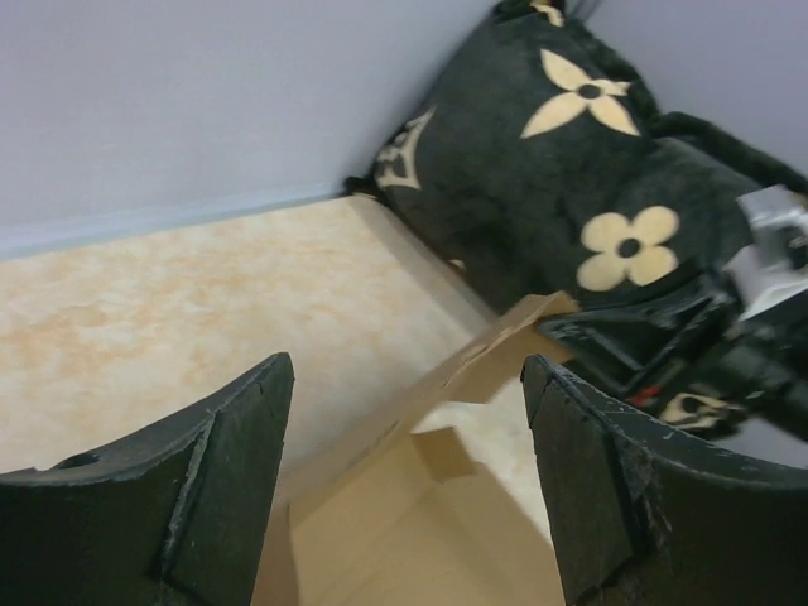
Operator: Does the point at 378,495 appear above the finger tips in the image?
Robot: No
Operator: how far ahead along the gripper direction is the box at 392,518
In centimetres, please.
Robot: About 6.3 centimetres
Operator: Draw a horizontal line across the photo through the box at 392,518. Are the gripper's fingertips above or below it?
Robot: Above
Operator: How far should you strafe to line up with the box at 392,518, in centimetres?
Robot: 1.9 centimetres left
